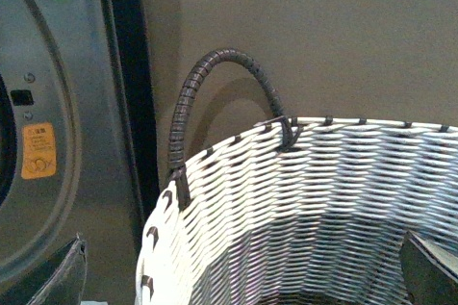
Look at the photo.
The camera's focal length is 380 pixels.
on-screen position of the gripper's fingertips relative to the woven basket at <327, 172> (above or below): Below
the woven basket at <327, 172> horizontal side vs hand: Right
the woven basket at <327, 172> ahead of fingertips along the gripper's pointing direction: 26.7 cm
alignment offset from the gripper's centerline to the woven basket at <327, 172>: Right: 12.3 cm, then down: 14.5 cm
